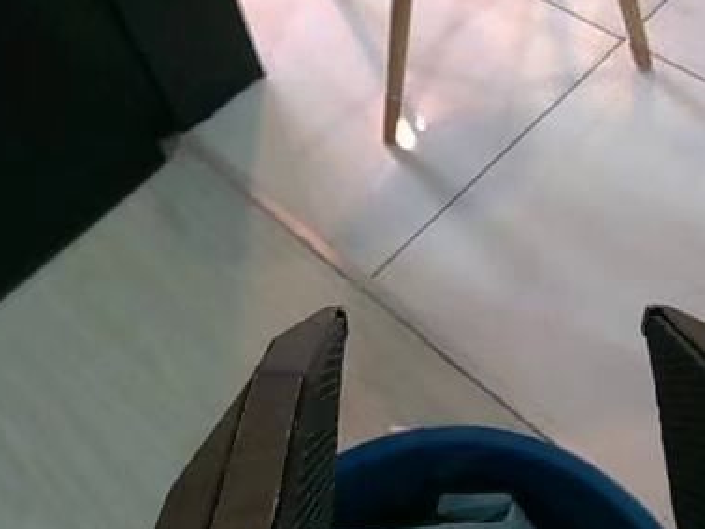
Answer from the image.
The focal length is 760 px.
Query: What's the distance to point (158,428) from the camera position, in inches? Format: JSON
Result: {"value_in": 32.5}
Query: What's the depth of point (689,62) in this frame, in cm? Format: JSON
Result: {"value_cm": 96.0}
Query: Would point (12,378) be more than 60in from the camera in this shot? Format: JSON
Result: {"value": false}
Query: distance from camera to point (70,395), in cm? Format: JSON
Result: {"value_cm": 86.0}
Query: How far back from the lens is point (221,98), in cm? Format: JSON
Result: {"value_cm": 102.6}
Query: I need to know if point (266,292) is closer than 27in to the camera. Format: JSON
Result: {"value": false}
